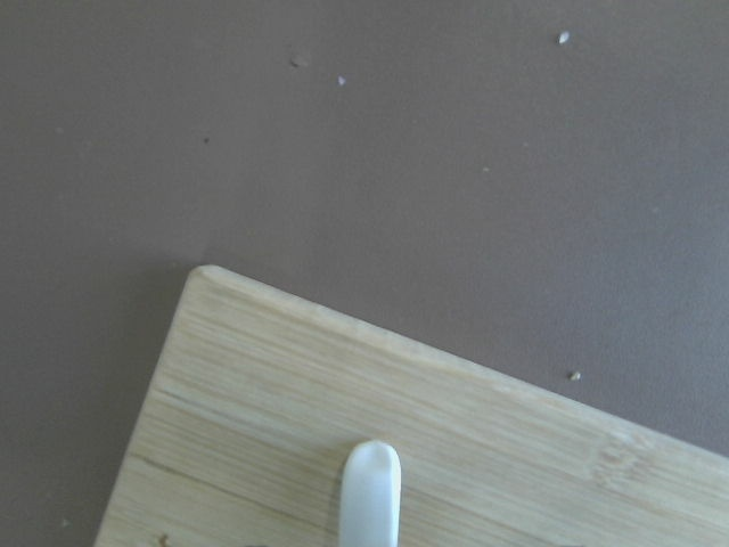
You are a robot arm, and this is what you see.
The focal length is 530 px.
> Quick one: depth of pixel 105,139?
About 18.0 centimeters from the camera.
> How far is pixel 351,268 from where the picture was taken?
That's 17.9 centimeters.
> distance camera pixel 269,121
It's 17.7 centimeters away.
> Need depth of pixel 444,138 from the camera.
Looks like 17.5 centimeters.
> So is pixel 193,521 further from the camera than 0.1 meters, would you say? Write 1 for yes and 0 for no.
1
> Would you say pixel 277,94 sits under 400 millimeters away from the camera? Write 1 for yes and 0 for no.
1
